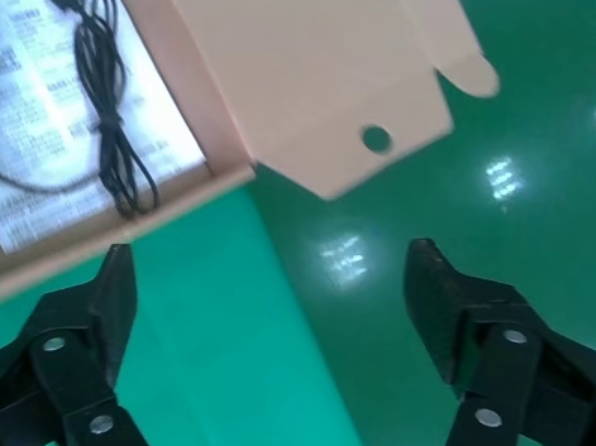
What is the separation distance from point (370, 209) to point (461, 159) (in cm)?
11.7

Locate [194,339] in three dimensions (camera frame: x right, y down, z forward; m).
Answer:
(-0.074, 0.083, 0.385)

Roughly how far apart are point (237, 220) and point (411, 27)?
0.779 ft

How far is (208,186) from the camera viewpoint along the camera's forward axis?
390 millimetres

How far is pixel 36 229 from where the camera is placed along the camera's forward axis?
0.333 m

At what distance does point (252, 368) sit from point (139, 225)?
13.7 cm

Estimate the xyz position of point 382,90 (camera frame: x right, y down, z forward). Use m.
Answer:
(0.069, -0.110, 0.474)

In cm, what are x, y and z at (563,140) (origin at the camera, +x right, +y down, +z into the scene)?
(27.5, -8.5, 61.1)

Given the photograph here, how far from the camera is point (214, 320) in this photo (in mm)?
397

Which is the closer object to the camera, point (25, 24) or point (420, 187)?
point (25, 24)

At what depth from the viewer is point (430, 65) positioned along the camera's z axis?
1.674 ft

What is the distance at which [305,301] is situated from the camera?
0.445 meters

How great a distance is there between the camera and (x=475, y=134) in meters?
0.563

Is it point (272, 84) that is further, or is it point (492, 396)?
point (272, 84)

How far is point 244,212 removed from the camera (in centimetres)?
42.7

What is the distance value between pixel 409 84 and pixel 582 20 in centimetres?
27.0

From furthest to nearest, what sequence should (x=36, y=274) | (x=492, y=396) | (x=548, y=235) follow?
(x=548, y=235)
(x=36, y=274)
(x=492, y=396)

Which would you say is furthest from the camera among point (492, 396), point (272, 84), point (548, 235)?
point (548, 235)

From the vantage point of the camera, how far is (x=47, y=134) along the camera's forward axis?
0.346 metres

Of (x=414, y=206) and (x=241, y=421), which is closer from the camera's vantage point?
(x=241, y=421)

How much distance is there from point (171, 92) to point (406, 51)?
0.703 ft

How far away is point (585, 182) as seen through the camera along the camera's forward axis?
61.7cm

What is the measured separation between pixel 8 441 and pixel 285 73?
36.4cm
